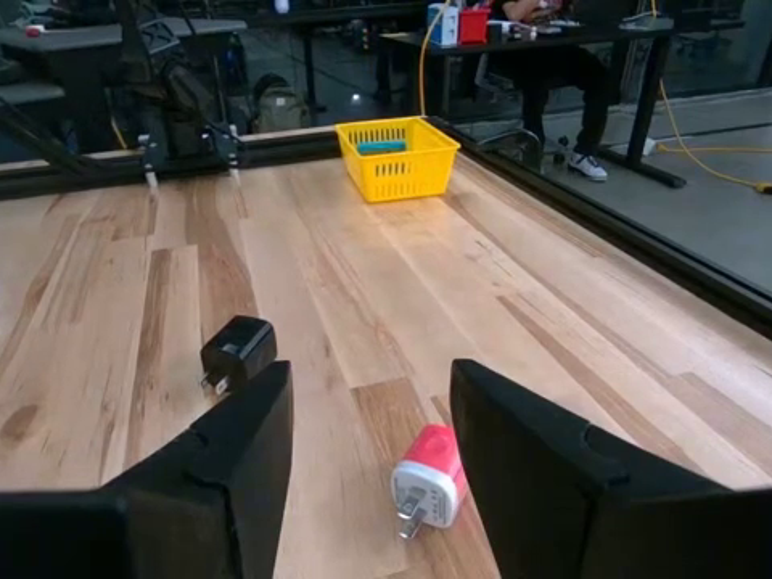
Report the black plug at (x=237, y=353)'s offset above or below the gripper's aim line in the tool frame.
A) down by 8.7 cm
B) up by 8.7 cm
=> A) down by 8.7 cm
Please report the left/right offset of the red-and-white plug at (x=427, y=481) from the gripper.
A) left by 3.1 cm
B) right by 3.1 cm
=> B) right by 3.1 cm
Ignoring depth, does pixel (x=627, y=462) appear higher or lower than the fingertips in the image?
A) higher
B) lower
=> B) lower
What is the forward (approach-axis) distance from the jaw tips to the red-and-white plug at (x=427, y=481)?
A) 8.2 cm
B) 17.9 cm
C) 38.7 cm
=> A) 8.2 cm
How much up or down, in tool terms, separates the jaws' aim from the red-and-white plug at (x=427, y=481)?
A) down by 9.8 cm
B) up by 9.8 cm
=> A) down by 9.8 cm
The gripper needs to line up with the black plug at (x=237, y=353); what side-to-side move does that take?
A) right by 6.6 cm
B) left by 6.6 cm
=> B) left by 6.6 cm
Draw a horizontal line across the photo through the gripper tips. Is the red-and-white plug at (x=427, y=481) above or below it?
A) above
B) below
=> B) below
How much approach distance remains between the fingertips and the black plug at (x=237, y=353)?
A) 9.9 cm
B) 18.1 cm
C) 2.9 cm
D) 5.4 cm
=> B) 18.1 cm
